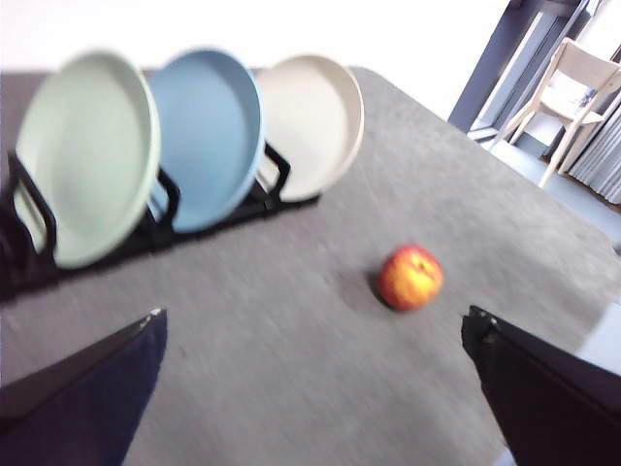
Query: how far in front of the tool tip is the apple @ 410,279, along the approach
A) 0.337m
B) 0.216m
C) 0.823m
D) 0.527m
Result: A)
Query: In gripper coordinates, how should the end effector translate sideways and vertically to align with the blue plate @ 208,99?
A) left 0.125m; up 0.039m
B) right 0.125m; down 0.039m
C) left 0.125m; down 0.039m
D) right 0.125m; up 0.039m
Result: A)
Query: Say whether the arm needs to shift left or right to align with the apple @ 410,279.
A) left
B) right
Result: B)
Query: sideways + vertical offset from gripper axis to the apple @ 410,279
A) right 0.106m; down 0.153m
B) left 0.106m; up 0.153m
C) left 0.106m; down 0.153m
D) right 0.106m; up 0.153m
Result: A)
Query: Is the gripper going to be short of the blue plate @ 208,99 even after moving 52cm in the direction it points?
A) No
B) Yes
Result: A)
